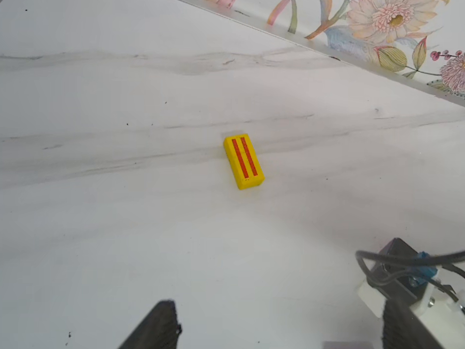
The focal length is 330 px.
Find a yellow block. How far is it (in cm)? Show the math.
Pixel: (241, 154)
Edge pixels: (235, 136), (252, 186)
Size in pixels = sqrt((252 - 235)^2 + (186 - 136)^2) = 53 px
Real size ≈ 5.8 cm
Depth = focal length * real size / size in pixels = 330 * 5.8 / 53 = 36.1 cm
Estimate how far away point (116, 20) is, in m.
0.422
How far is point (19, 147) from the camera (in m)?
0.308
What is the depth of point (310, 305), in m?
0.328
